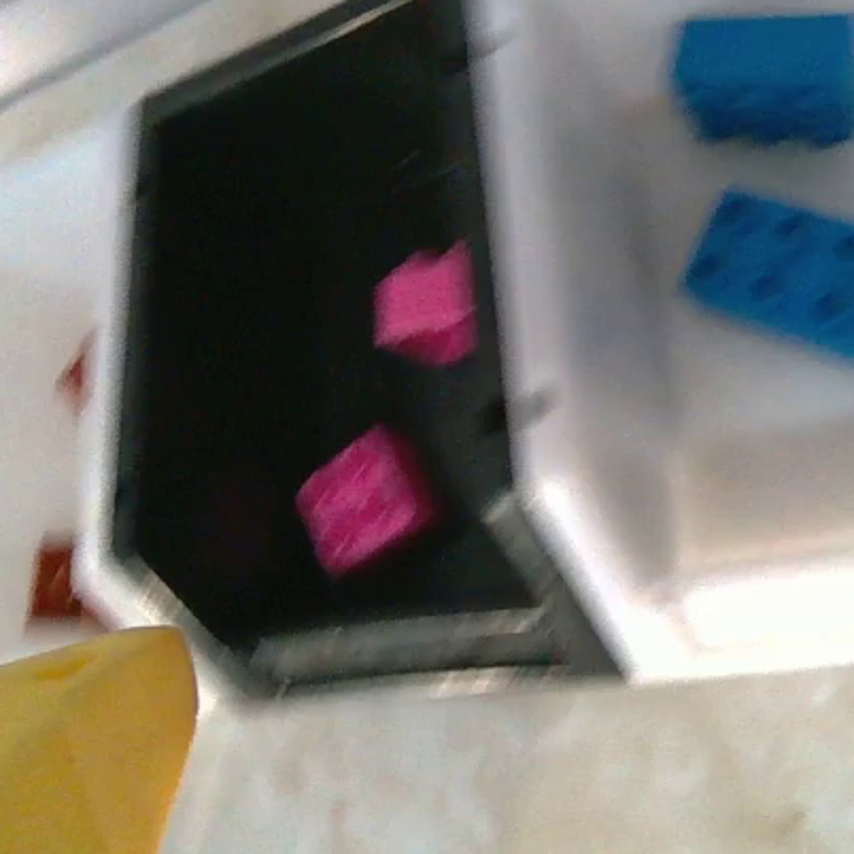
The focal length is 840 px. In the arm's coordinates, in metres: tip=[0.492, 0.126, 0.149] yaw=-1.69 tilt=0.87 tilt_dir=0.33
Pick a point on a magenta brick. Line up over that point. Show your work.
Magenta brick: pixel (366, 502)
Going straight down, the gripper lands at: (763, 642)
Error right in the picture ≈ -0.117 m
Error up in the picture ≈ 0.038 m
Picture right, in the arm's axes = (cos(yaw), sin(yaw)) = (cos(-1.69), sin(-1.69)) = (-0.119, -0.993)
Picture up, in the arm's axes = (-sin(yaw), cos(yaw)) = (0.993, -0.119)
Move = error right × picture right + error up × picture up = -0.117 × (-0.119, -0.993) + 0.038 × (0.993, -0.119) = (0.052, 0.112) m
New position = tip + move = (0.492, 0.126) + (0.052, 0.112) = (0.544, 0.238) m
Length of the move = √(0.052² + 0.112²) = 0.123 m
Lined up before the move (within 0.02 m)? 0.123 ≥ 0.02, so no
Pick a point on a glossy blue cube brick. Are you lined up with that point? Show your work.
Glossy blue cube brick: pixel (767, 79)
Going straight down, the gripper lands at: (763, 642)
Error right in the picture ≈ 0.012 m
Error up in the picture ≈ 0.136 m
Picture right, in the arm's axes = (cos(yaw), sin(yaw)) = (cos(-1.69), sin(-1.69)) = (-0.119, -0.993)
Picture up, in the arm's axes = (-sin(yaw), cos(yaw)) = (0.993, -0.119)
Move = error right × picture right + error up × picture up = 0.012 × (-0.119, -0.993) + 0.136 × (0.993, -0.119) = (0.134, -0.028) m
New position = tip + move = (0.492, 0.126) + (0.134, -0.028) = (0.626, 0.098) m
Length of the move = √(0.134² + (-0.028)²) = 0.137 m
Lined up (within 0.02 m)? 0.137 ≥ 0.02, so no
